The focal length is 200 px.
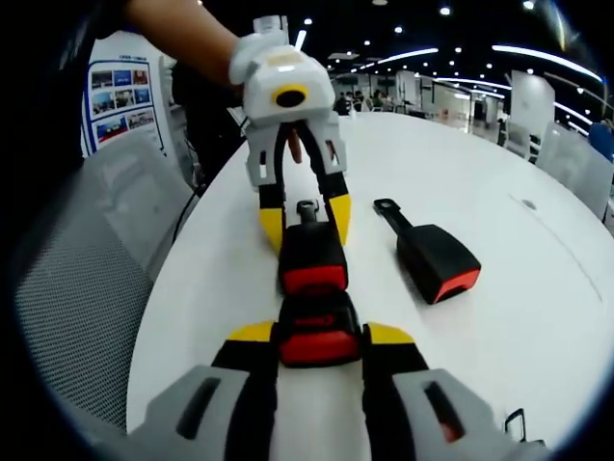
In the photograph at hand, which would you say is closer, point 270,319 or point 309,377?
point 309,377

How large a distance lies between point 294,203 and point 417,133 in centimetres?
65.7

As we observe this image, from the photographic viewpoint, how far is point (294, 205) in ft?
0.888

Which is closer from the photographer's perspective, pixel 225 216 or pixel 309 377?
pixel 309 377

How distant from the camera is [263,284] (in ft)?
0.555

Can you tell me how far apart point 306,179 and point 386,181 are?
5.24 inches

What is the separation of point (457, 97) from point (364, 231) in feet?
21.467

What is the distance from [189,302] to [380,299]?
0.166 metres

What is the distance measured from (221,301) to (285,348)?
0.085 meters

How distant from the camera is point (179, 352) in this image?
116mm

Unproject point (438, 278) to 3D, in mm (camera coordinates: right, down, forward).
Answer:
(89, 32, 115)

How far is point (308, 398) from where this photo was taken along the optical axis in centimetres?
9.0

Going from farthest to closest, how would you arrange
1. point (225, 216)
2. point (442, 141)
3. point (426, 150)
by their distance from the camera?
point (442, 141)
point (426, 150)
point (225, 216)

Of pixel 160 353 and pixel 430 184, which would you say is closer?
pixel 160 353

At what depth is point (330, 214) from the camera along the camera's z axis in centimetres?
19.0

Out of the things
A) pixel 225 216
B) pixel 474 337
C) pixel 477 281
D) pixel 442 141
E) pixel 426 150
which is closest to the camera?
pixel 474 337

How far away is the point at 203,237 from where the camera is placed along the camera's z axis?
9.41 inches

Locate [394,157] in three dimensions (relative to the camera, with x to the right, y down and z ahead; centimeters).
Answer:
(19.3, -16.3, 40.3)

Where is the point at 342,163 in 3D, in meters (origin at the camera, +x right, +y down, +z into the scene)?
(0.033, -0.063, 0.182)

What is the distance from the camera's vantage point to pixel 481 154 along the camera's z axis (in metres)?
0.442

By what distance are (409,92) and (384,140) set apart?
6.031 m

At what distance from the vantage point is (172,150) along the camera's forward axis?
1.764 m

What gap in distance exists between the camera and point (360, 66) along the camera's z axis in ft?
15.220
